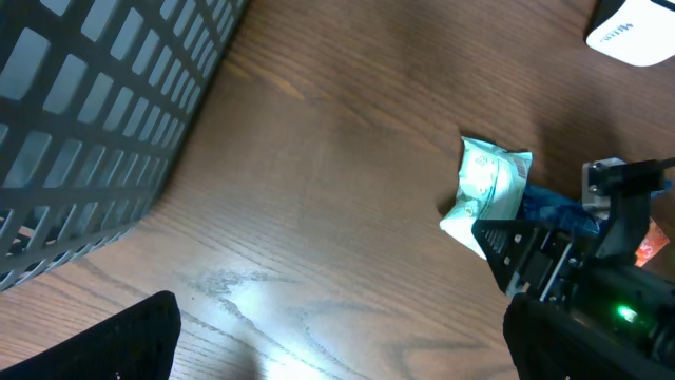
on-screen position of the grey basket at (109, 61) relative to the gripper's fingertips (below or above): Above.
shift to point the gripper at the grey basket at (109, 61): Left: 119mm, up: 55mm.
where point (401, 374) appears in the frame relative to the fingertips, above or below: Below.
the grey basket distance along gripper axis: 116mm.
